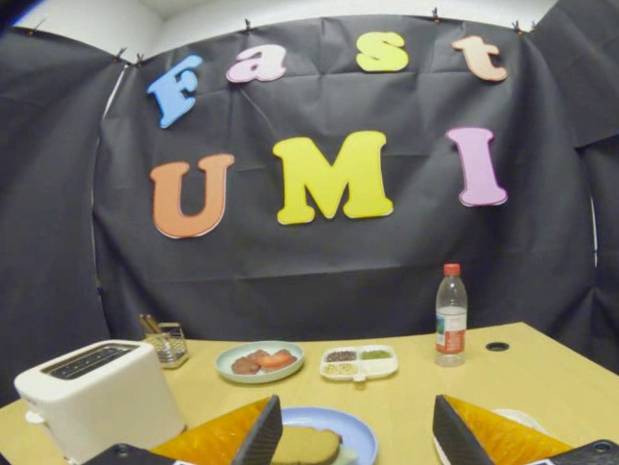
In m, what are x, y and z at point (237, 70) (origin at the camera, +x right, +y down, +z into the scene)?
(-0.309, -0.717, 1.011)

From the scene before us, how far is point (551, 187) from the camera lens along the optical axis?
744 millimetres

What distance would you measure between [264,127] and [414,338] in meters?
0.883

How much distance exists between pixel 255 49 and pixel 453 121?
2.698 feet

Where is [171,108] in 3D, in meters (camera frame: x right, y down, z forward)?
(-0.570, -0.572, 1.040)

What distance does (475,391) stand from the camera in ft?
1.281

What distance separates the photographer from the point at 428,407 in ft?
1.215

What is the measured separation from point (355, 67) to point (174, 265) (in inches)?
39.11

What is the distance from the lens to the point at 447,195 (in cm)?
85.9

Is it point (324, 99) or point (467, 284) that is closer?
point (467, 284)

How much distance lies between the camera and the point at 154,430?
27.3 centimetres

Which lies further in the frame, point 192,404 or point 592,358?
point 592,358

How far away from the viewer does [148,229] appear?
1000 millimetres

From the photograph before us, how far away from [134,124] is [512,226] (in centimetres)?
146.4

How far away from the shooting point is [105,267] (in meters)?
0.984

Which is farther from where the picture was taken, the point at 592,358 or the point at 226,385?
the point at 592,358

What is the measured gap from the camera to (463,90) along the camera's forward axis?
0.851 metres

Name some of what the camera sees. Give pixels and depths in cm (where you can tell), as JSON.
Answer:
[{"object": "plastic bottle", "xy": [451, 317], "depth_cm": 50.6}, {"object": "divided condiment dish", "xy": [360, 361], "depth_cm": 57.7}, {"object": "small glass holder", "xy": [168, 343]}, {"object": "white tray", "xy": [523, 415], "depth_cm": 26.4}, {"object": "white toaster", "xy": [99, 397]}, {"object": "blue plate", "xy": [364, 449], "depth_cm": 27.1}]
